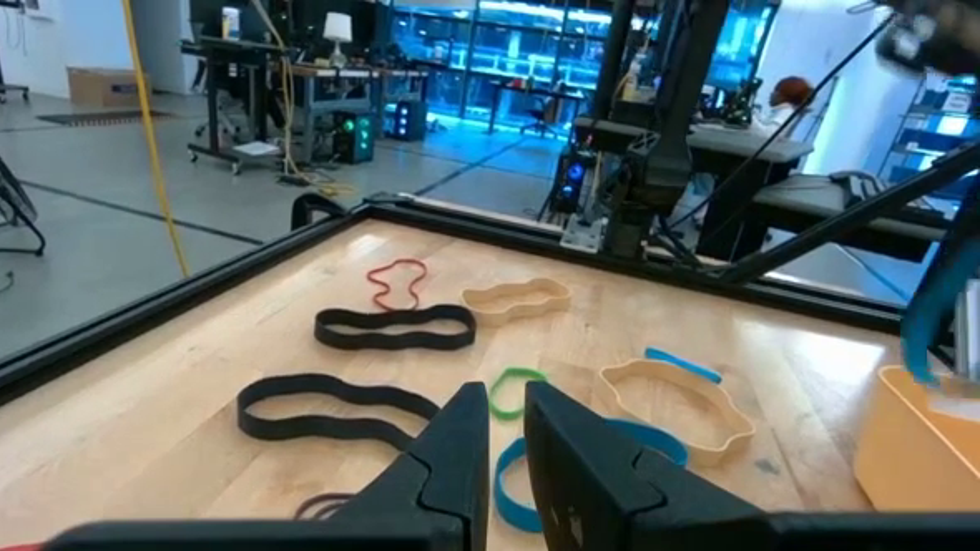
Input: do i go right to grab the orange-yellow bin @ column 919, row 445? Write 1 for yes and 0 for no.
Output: 1
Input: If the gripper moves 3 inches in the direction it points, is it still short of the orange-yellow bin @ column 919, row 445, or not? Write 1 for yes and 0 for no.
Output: 1
